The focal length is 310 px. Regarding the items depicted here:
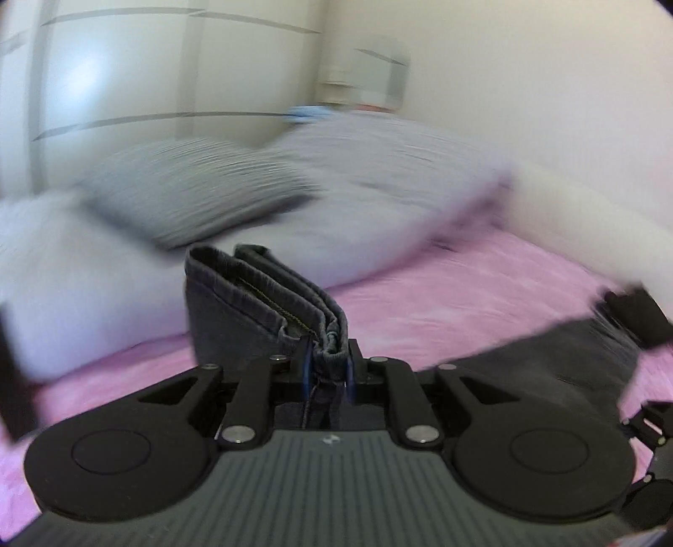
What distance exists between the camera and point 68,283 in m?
0.313

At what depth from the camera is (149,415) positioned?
6.2cm

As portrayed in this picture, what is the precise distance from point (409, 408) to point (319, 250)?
487mm

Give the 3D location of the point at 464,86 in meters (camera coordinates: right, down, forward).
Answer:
(0.603, -0.853, 1.209)

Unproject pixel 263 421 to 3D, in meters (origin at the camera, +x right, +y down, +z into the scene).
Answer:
(-0.017, 0.035, 0.067)

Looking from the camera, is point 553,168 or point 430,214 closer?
point 430,214

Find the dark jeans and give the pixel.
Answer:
[269, 303]

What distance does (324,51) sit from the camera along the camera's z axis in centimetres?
177.8

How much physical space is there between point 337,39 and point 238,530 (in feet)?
7.404

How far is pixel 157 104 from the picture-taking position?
1.292 m

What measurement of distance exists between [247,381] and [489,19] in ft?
5.579

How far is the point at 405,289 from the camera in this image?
669mm

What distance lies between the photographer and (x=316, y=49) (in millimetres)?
1768

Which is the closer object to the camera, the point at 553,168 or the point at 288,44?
the point at 553,168

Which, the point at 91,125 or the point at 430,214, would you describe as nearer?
the point at 430,214

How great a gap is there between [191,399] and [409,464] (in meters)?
0.055

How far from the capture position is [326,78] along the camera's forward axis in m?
1.817

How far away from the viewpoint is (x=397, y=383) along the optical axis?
0.088 meters
